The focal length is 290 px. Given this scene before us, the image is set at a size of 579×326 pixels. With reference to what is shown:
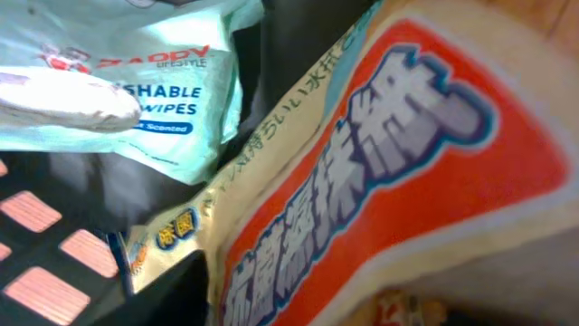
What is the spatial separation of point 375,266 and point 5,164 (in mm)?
159

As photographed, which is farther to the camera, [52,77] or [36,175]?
[36,175]

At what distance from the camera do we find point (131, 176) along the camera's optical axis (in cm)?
14.1

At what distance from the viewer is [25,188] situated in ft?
0.424

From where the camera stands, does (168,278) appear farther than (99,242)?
No

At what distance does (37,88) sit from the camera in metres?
0.079

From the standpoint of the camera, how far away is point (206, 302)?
86 mm

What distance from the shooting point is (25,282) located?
11.0 cm

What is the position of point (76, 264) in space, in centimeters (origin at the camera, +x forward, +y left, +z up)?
(12.4, 9.2, -4.3)

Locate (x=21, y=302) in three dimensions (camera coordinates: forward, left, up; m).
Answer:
(0.106, 0.098, -0.050)

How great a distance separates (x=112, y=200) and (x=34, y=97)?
0.077 m

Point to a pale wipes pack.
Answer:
(118, 81)

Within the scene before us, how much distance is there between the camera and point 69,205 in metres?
0.136

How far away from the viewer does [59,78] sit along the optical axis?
0.262ft

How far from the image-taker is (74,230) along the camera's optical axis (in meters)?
0.132

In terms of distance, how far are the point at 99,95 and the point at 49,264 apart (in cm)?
8.4

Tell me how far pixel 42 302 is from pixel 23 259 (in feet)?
0.064

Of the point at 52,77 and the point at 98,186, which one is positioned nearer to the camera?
the point at 52,77

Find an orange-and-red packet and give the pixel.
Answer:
(389, 172)
